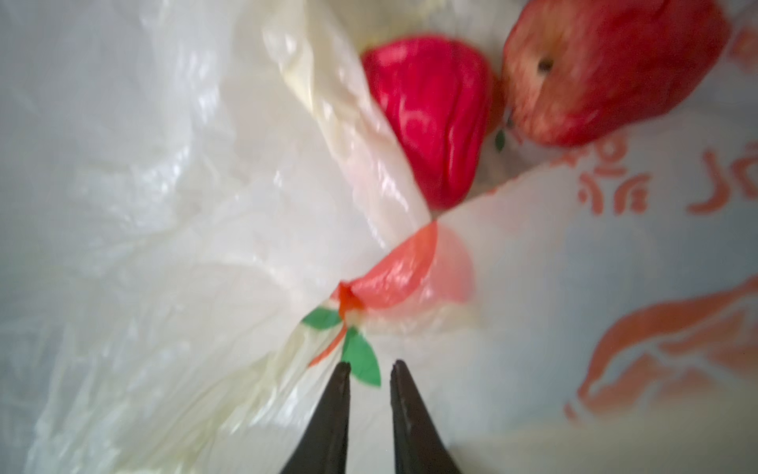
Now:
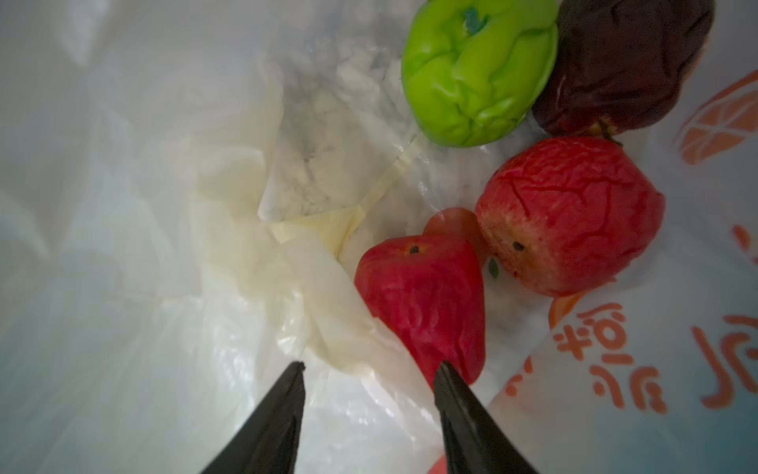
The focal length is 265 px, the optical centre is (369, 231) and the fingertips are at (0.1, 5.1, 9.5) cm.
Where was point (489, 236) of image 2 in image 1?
[511, 73]
